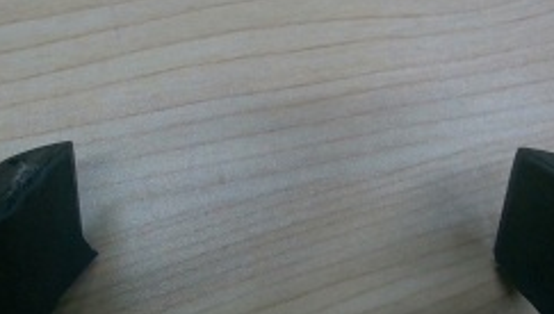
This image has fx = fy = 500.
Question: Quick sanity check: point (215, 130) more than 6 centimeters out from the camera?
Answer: Yes.

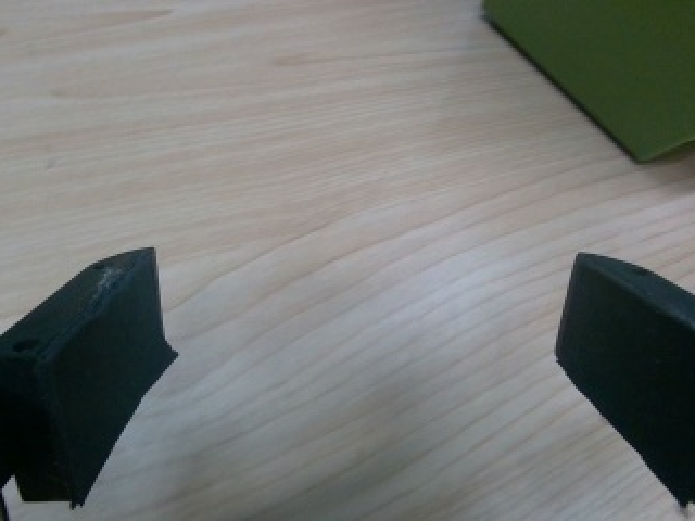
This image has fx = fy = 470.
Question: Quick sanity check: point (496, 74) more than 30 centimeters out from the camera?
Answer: No.

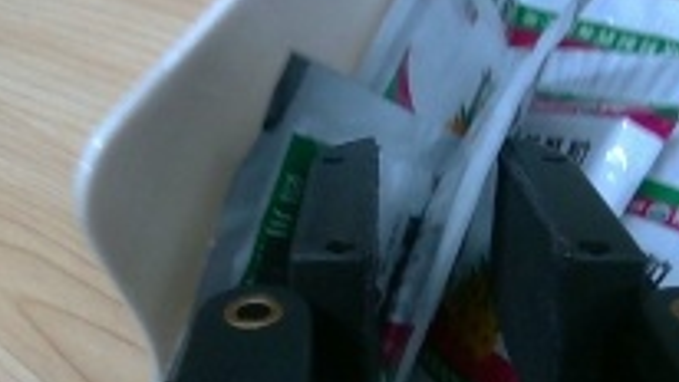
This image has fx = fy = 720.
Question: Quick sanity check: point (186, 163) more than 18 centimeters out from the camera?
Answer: No.

